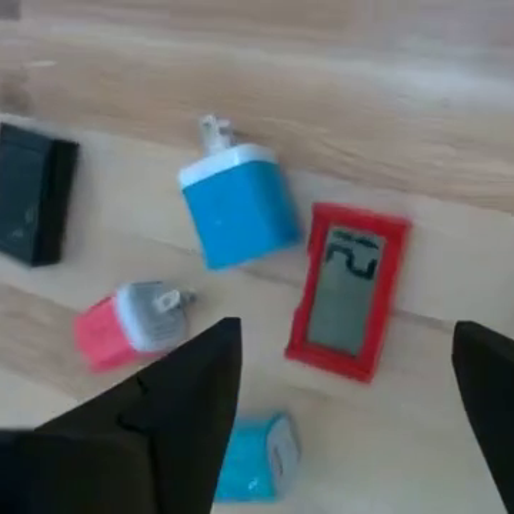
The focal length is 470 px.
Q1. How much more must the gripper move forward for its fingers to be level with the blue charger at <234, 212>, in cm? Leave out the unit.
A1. 6.2

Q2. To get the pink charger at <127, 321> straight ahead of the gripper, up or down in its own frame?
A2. down

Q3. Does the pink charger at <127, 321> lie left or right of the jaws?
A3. left

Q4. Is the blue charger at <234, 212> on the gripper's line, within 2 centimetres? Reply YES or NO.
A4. NO

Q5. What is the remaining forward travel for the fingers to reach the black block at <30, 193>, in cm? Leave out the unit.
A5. 11.6

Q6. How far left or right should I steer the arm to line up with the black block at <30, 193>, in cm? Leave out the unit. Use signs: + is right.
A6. -13.9

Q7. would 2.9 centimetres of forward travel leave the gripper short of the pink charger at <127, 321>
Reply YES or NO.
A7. YES

